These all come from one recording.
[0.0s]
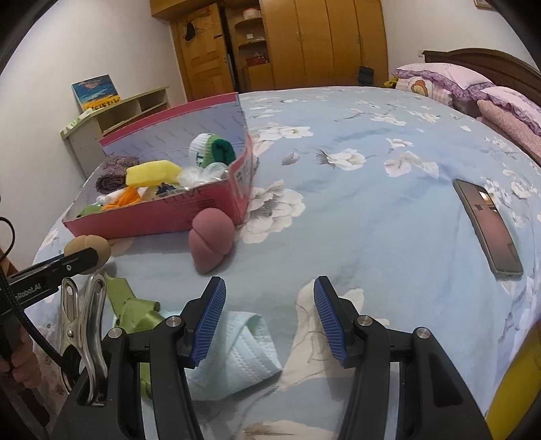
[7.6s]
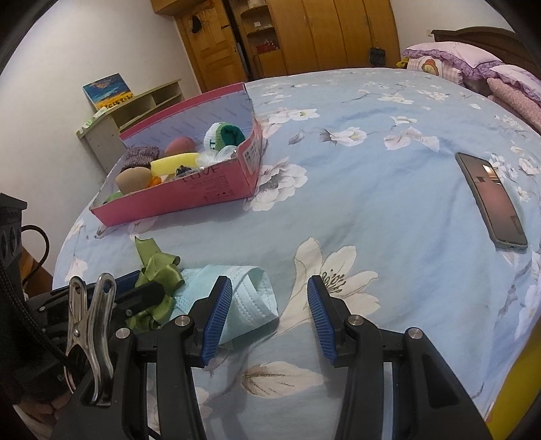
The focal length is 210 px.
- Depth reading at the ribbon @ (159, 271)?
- approx. 14.8 centimetres
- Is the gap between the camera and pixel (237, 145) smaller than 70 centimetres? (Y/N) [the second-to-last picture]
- Y
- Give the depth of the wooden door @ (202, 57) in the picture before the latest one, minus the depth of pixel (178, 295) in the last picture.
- 205.7 centimetres
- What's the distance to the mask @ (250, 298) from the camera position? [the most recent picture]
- approx. 12.5 centimetres
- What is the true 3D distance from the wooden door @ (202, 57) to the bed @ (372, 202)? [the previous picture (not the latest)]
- approx. 340.4 centimetres
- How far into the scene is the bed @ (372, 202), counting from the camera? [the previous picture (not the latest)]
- approx. 18.7 centimetres
